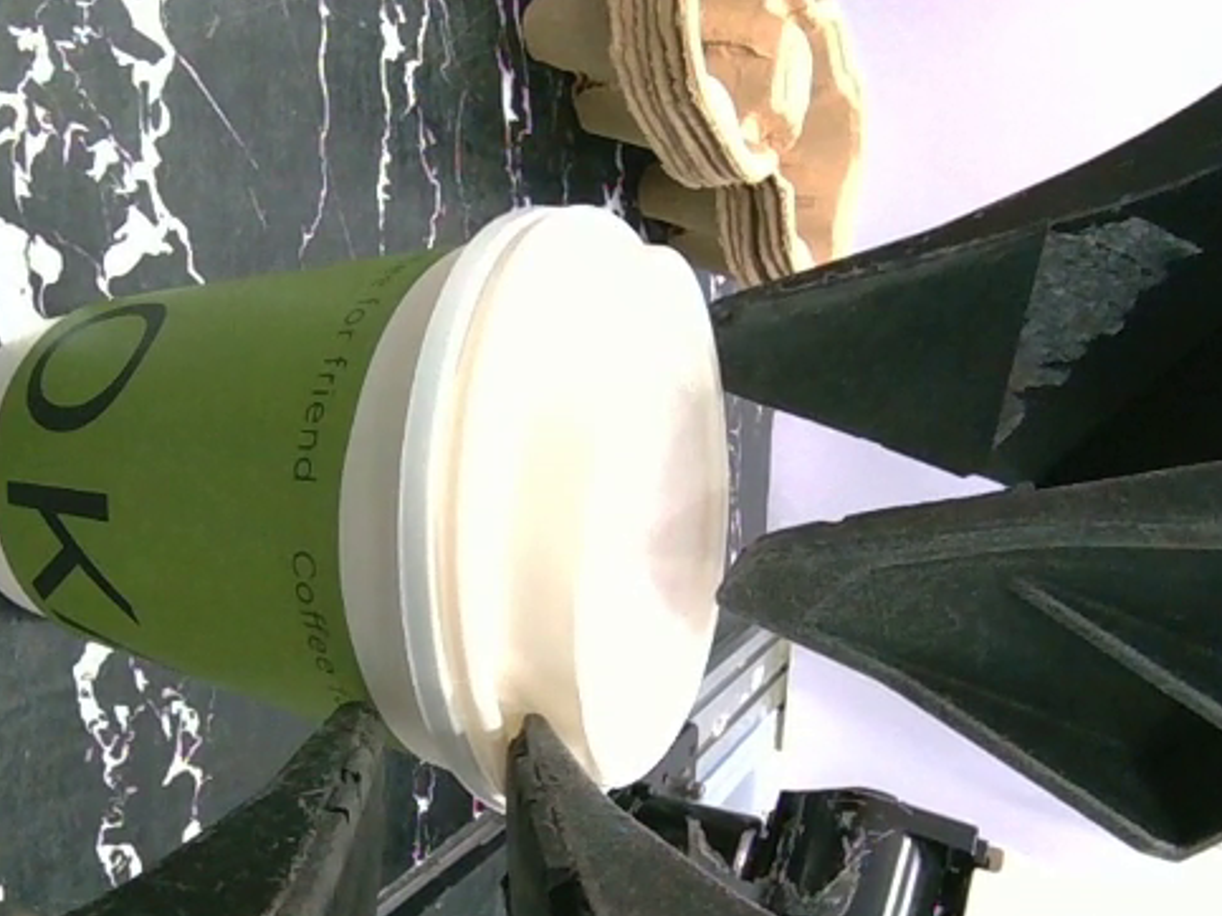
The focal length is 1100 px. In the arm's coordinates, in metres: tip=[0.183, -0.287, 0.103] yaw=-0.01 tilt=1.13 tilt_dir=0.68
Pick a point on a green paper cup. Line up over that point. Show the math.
Green paper cup: pixel (342, 482)
Going straight down, the gripper lands at: (245, 689)
Offset right in the picture ≈ -0.008 m (measured parallel to the ground, though from here the point appears right of the landing spot)
Offset up in the picture ≈ 0.036 m
Picture right, in the arm's axes = (cos(yaw), sin(yaw)) = (cos(-0.01), sin(-0.01)) = (1.000, -0.010)
Picture up, in the arm's axes = (-sin(yaw), cos(yaw)) = (0.010, 1.000)
Move = offset right × picture right + offset up × picture up = -0.008 × (1.000, -0.010) + 0.036 × (0.010, 1.000) = (-0.008, 0.036) m
New position = tip + move = (0.183, -0.287) + (-0.008, 0.036) = (0.175, -0.251) m
Length of the move = √((-0.008)² + 0.036²) = 0.037 m
Lined up already (within 0.02 m)? 0.037 ≥ 0.02, so no
